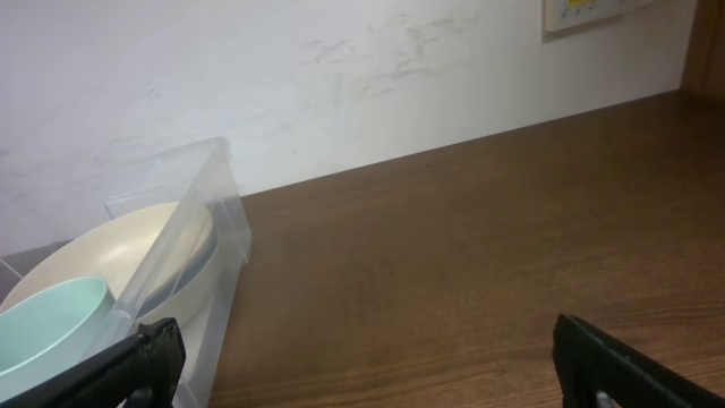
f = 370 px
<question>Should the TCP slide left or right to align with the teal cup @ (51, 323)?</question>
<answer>Left.</answer>
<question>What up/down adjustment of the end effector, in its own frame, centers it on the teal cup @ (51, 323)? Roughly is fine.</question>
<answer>Down 0.10 meters.</answer>
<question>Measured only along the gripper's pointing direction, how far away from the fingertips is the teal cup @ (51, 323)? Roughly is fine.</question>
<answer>~0.11 meters.</answer>
